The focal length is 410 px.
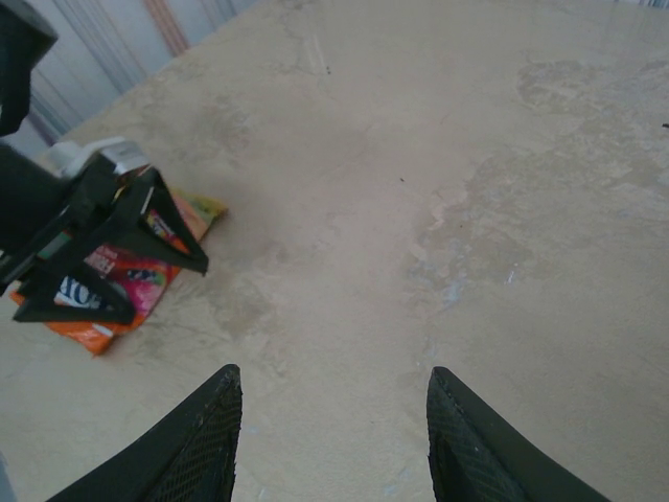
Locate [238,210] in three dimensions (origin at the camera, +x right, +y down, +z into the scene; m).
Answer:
(-0.089, -0.036, 0.392)

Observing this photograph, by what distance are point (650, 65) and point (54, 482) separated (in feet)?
1.95

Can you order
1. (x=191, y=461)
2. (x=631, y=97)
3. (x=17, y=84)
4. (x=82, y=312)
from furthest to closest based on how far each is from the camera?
(x=631, y=97), (x=82, y=312), (x=17, y=84), (x=191, y=461)

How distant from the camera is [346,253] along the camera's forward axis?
1.100 feet

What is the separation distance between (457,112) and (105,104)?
20.96 inches

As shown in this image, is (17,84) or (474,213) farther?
(474,213)

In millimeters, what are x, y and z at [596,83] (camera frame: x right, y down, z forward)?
(246, -154, 380)

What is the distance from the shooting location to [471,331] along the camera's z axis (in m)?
0.28

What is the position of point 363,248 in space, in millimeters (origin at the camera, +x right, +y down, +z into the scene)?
(25, 0, 335)

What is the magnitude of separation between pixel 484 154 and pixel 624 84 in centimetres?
14.8

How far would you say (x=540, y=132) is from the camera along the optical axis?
0.36 metres

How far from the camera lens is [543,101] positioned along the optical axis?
0.38 meters

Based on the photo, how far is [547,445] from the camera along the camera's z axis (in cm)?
22.9

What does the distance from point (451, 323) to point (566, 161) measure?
17.6 cm

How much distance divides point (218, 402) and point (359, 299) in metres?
0.23

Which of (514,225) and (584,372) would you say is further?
(514,225)

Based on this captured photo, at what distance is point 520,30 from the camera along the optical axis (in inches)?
17.80

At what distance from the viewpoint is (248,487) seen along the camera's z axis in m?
0.25

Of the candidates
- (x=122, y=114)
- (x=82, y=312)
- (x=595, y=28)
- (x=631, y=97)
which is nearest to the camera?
(x=82, y=312)

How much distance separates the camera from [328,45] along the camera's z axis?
1.730ft

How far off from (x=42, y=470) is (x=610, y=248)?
43.0 centimetres

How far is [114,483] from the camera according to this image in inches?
2.19
